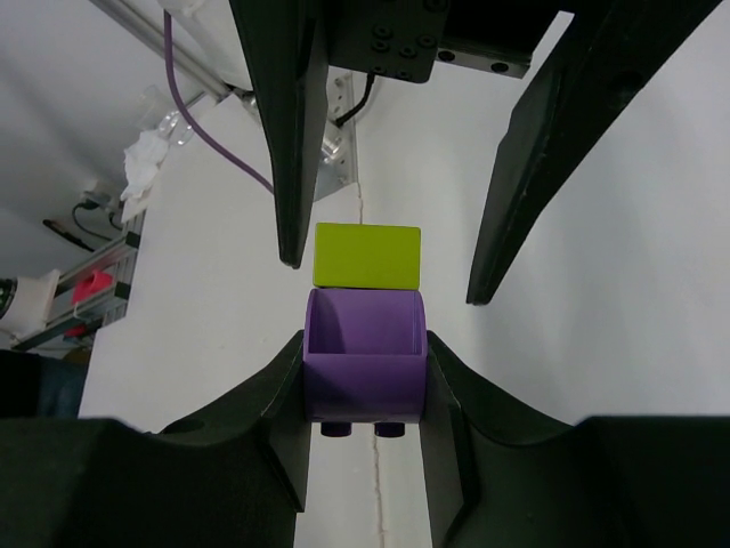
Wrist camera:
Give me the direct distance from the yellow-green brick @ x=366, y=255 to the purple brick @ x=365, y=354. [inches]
Straight line: 1.2 in.
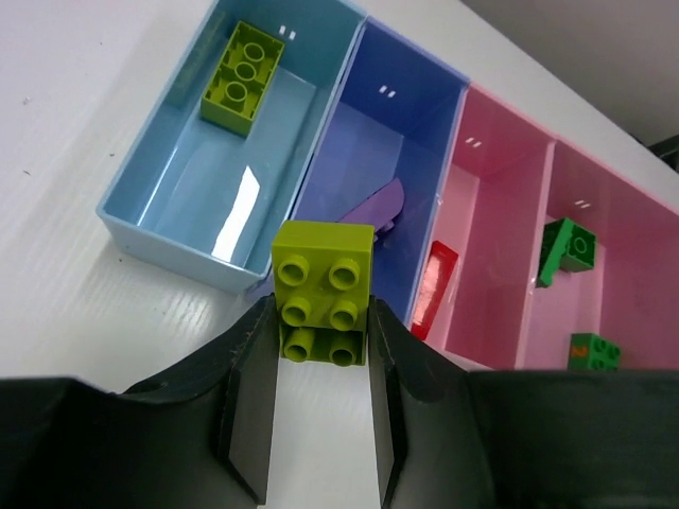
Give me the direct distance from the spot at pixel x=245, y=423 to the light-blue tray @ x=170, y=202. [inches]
Straight line: 7.3 in.
